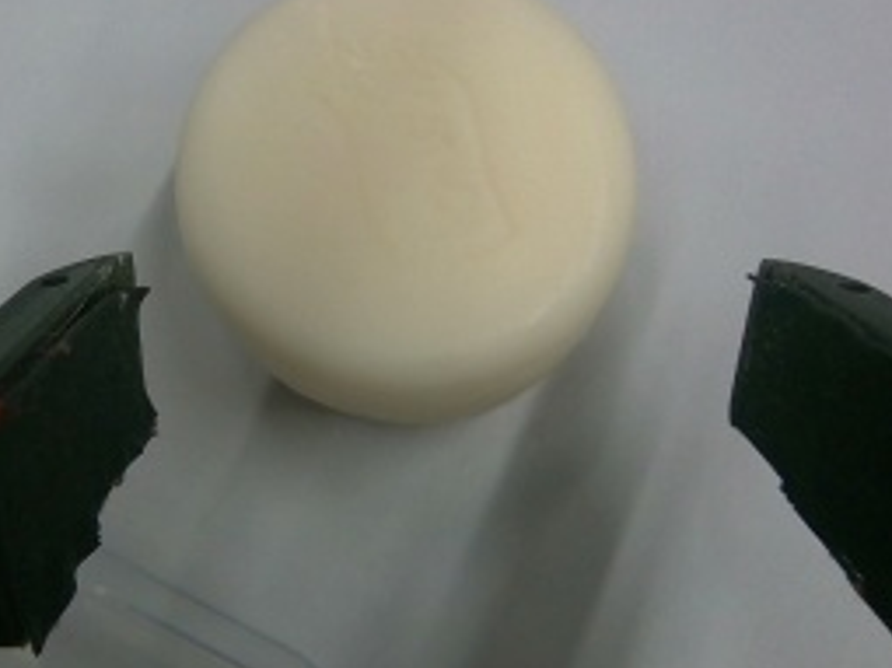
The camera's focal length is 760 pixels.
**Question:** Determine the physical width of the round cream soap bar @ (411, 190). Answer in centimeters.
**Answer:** ~6.1 centimeters

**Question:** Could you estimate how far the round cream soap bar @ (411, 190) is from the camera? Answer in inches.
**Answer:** ~3.9 inches

